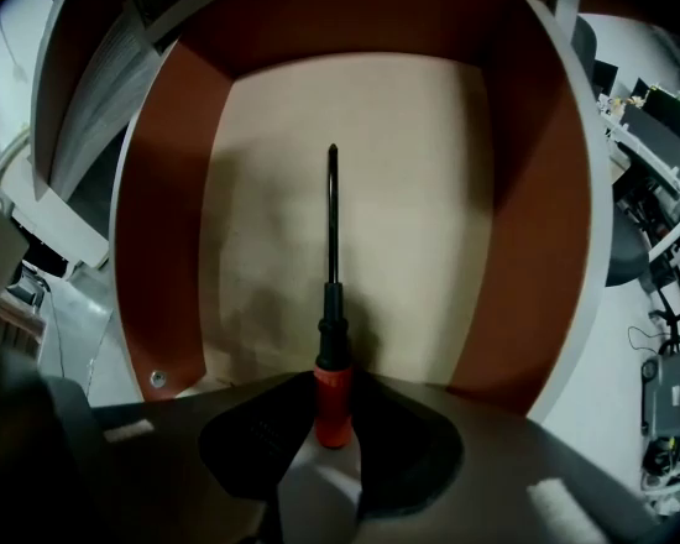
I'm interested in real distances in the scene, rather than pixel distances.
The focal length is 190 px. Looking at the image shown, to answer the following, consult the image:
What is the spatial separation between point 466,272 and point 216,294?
0.491ft

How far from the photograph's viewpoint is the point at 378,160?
8.6 centimetres

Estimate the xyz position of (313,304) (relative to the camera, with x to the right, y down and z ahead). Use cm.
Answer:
(-1.5, 1.8, 10.0)

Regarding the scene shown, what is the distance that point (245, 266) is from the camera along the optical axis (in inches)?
4.18

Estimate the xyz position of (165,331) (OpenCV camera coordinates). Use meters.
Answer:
(-0.114, 0.038, 0.091)

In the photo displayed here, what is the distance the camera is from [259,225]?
102mm

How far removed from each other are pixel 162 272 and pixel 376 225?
0.128 m

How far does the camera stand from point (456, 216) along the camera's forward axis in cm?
8.1

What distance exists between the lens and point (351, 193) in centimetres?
9.0

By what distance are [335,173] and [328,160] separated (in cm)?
1.2

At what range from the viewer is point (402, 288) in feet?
0.295

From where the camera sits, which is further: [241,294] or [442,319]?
[241,294]

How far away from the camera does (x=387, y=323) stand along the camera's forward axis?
0.093 metres

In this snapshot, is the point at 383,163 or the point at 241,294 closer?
the point at 383,163

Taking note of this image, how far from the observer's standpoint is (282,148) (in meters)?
0.094

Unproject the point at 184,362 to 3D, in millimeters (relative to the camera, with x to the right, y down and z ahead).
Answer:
(-115, 66, 105)

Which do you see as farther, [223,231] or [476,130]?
[223,231]

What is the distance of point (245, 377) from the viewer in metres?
0.116

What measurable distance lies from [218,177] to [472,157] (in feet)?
0.493

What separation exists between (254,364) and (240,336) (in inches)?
0.83

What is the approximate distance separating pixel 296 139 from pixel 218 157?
0.194 feet
